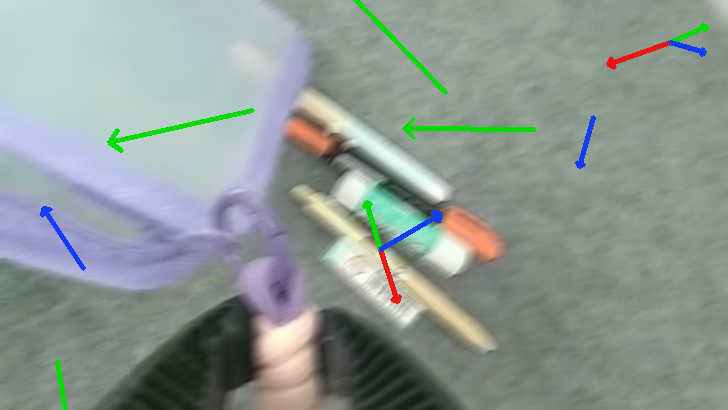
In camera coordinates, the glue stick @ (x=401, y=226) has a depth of 12 inches.
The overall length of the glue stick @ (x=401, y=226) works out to 3 inches.
